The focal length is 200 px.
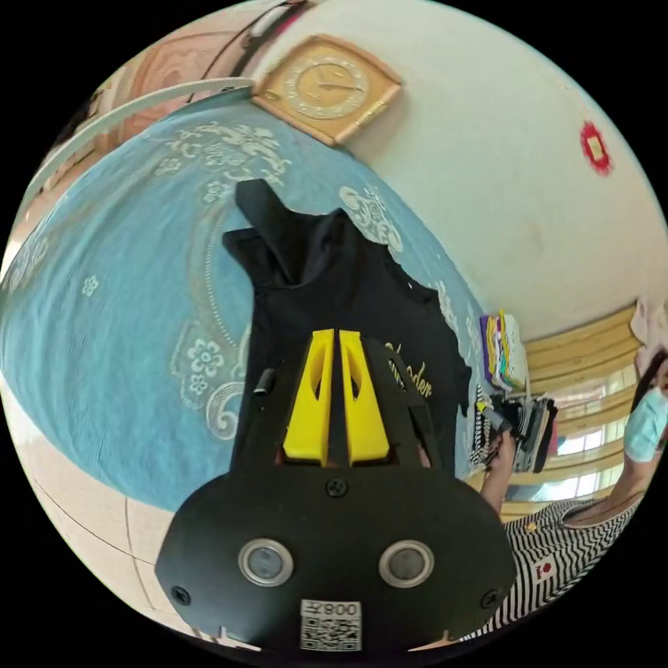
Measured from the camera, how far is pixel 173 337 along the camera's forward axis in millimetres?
157

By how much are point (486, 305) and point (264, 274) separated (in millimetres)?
1336

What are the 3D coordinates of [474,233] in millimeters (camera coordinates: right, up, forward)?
(613, 472, 674)

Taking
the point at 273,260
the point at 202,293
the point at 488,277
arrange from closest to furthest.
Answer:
the point at 202,293 < the point at 273,260 < the point at 488,277

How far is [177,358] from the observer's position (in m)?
0.155

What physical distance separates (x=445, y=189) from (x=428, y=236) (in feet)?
0.695

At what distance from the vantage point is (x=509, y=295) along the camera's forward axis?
0.897 meters

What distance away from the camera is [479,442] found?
580mm

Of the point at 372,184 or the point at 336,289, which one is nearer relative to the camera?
the point at 336,289

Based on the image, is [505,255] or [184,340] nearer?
[184,340]

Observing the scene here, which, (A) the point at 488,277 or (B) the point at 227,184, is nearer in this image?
(B) the point at 227,184

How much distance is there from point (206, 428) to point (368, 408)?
173mm

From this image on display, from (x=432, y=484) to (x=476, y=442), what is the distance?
2.692 ft

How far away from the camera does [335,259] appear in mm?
308

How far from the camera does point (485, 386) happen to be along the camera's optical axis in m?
0.811

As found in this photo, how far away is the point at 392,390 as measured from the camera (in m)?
0.082

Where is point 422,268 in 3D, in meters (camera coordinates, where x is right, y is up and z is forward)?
(0.275, 0.228, 0.574)

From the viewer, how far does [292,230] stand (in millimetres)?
265

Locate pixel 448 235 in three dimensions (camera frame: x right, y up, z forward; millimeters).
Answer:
(503, 468, 731)

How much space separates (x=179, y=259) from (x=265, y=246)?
0.375 ft

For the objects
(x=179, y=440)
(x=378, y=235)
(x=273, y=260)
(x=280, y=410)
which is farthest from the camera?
(x=378, y=235)

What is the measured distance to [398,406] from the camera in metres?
0.076
